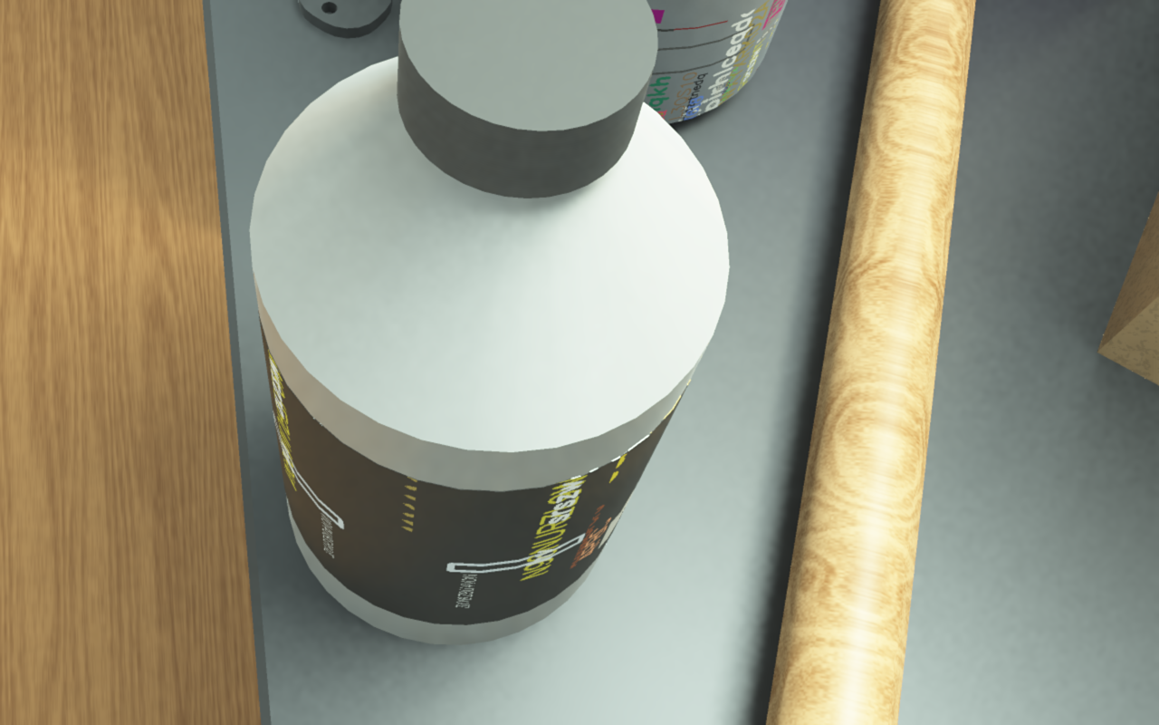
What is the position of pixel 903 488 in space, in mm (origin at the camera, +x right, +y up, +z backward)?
(66, -26, -258)

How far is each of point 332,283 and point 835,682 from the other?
12.9 centimetres

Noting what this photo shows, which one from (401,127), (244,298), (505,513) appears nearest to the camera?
(401,127)

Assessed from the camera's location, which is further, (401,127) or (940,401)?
(940,401)

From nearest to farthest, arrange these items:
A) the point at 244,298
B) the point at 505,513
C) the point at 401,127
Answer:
the point at 401,127, the point at 505,513, the point at 244,298

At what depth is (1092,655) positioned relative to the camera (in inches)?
10.78

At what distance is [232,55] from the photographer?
31.3 cm

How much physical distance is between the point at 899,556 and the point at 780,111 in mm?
132

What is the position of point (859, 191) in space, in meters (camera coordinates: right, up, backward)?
(0.067, 0.041, -0.300)

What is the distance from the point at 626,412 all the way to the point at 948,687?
0.133 m

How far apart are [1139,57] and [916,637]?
0.193 metres

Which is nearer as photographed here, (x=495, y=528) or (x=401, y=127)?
(x=401, y=127)

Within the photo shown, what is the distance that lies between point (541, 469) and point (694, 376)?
120 millimetres

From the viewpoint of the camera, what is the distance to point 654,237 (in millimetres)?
167

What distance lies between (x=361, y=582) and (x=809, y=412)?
11.4 cm

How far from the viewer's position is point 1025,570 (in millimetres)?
281

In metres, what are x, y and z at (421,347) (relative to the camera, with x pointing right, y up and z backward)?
(-0.020, 0.002, -0.162)

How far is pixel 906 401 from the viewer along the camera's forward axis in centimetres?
26.7

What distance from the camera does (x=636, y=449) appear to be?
0.620 feet

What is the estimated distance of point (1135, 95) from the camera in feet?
1.160

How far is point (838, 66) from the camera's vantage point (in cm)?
34.2

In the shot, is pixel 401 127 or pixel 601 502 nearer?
pixel 401 127

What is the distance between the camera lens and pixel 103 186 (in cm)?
115.2
